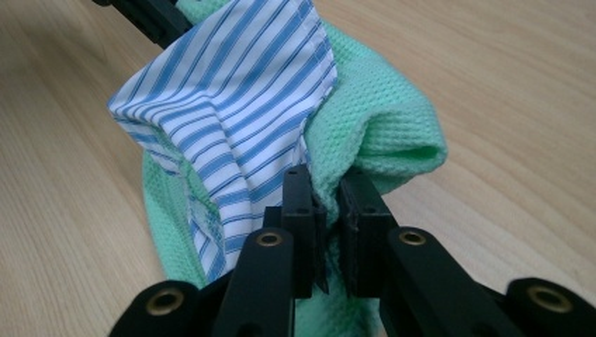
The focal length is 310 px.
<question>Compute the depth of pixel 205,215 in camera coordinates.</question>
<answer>Approx. 0.120 metres.</answer>
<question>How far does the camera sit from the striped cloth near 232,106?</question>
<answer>Approx. 0.130 metres.</answer>
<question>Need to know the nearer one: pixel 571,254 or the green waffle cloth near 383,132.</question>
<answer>The green waffle cloth near 383,132.</answer>
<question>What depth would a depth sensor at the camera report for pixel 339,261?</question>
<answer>Approx. 0.087 metres.</answer>
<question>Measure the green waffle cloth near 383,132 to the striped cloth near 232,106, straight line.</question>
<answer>Approx. 0.068 metres.</answer>
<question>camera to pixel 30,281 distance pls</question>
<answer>Approx. 0.150 metres.</answer>
